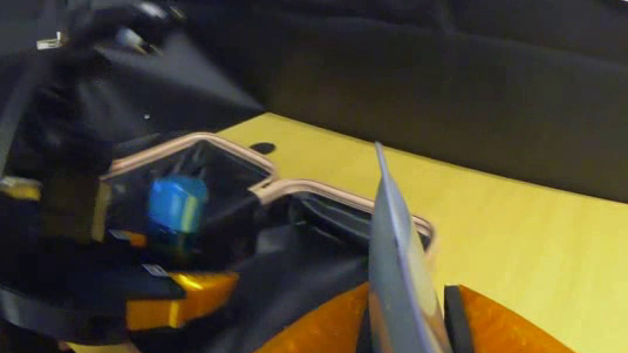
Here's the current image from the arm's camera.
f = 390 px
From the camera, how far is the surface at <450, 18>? approximately 38.5cm
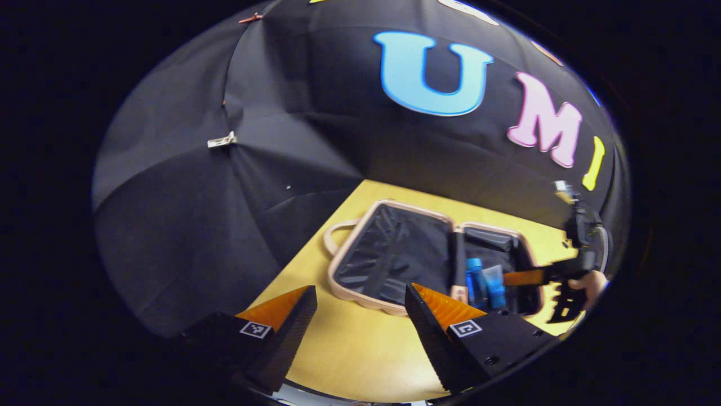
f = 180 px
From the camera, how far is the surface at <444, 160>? approximately 49.9cm
